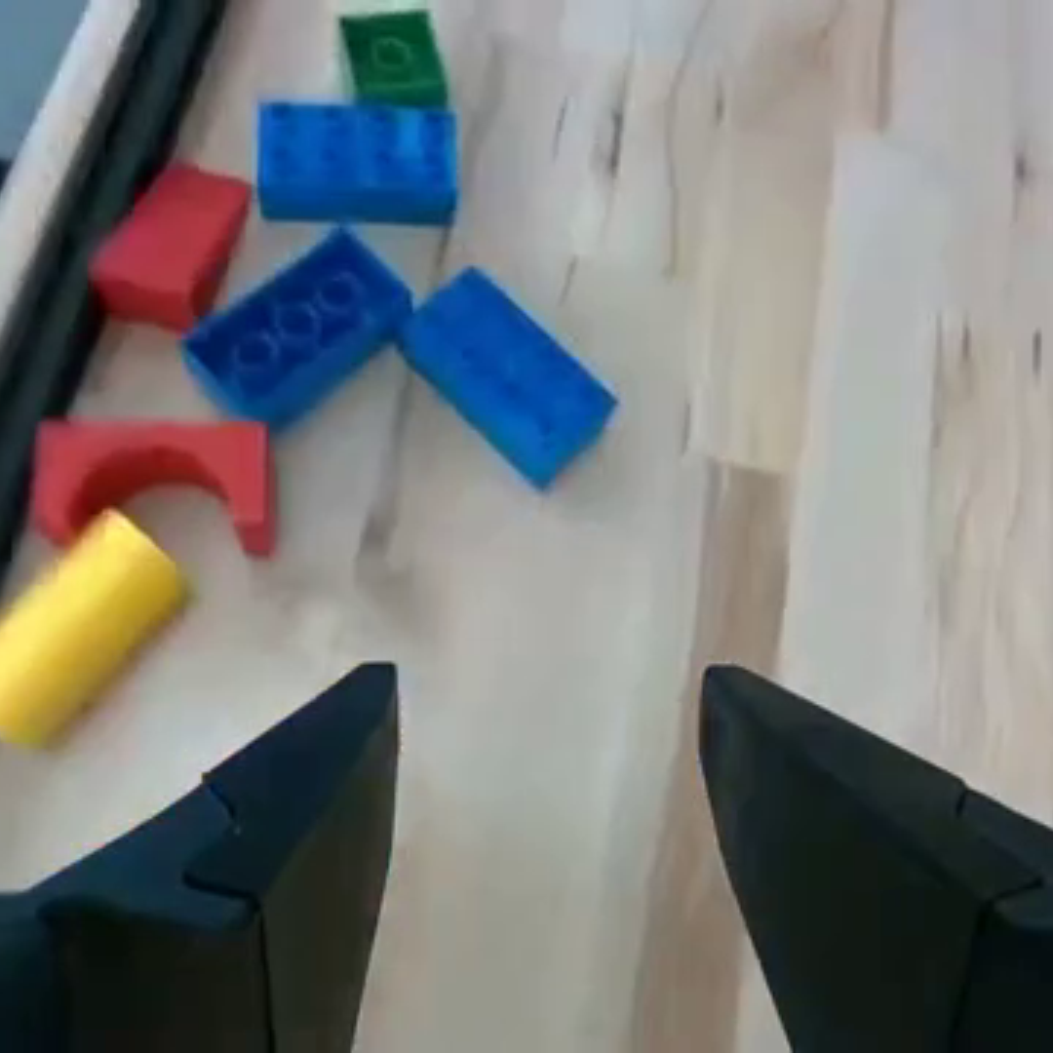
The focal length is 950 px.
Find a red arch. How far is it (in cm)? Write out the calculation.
Pixel: (153, 478)
Edge pixels: (34, 483), (274, 490)
Size in the image = √((274 − 34)² + (490 − 483)²) = 240 px
Physical size ≈ 6.3 cm
Depth = focal length × physical size / size in the image = 950 × 6.3 / 240 = 24.9 cm
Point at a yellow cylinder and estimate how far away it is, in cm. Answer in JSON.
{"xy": [68, 627], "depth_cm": 24.0}
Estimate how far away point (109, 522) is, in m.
0.247
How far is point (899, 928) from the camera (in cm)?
6.5
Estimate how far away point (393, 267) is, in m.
0.312
